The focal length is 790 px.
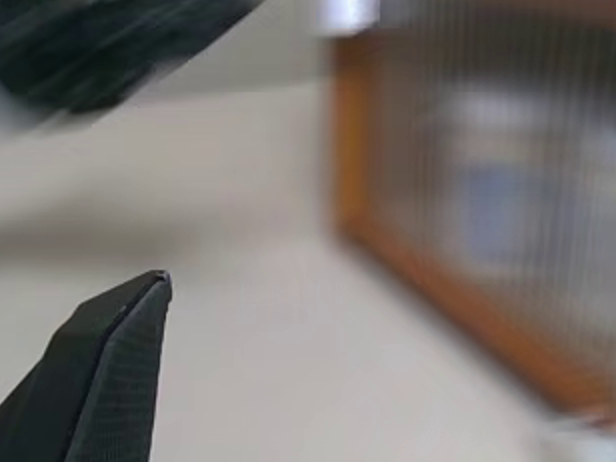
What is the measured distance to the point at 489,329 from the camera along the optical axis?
354mm

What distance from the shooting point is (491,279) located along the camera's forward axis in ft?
1.154

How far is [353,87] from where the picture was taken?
0.422 meters

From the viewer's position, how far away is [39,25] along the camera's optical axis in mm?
309

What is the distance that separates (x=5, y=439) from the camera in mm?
73

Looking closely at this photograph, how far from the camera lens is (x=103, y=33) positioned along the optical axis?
31.0 cm

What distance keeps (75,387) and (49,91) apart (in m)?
0.265

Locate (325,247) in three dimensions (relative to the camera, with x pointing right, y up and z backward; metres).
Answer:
(0.011, -0.010, -0.482)

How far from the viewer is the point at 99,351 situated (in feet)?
0.278

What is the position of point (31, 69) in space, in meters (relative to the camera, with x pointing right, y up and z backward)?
(-0.109, 0.064, -0.316)

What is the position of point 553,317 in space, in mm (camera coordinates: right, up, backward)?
(99, -35, -315)

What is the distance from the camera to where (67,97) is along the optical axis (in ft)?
1.064

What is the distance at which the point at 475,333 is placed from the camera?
1.194ft
